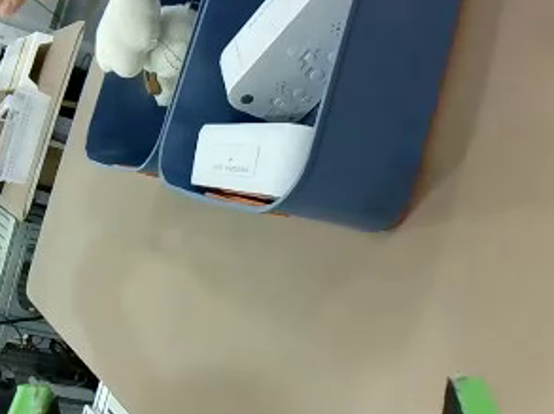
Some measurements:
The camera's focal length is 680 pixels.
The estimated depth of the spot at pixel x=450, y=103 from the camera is 16.9 inches.
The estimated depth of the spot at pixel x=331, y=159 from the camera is 15.1 inches.
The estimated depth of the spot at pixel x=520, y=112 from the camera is 15.1 inches.
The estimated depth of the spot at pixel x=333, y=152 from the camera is 15.1 inches.
